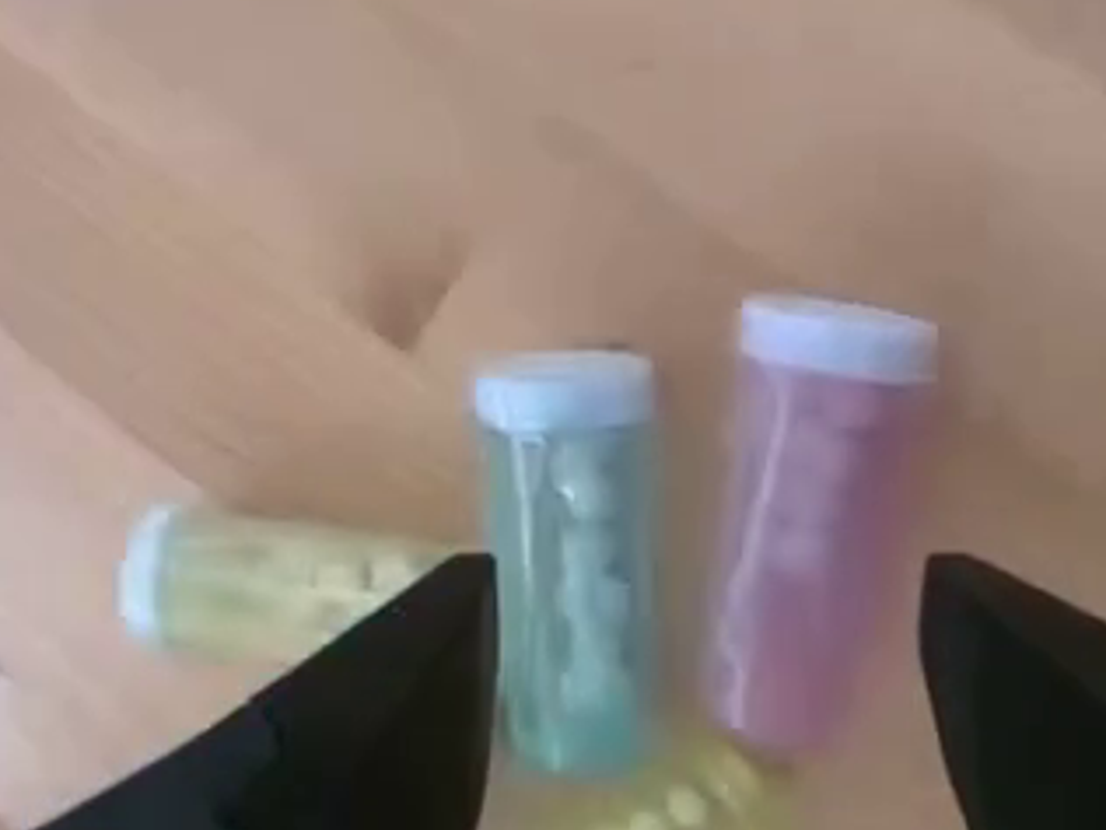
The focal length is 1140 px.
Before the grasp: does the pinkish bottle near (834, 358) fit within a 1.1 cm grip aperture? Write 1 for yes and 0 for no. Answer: 0
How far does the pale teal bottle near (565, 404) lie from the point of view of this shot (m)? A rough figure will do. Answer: 0.16 m
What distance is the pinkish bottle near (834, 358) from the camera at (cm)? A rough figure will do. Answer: 15 cm
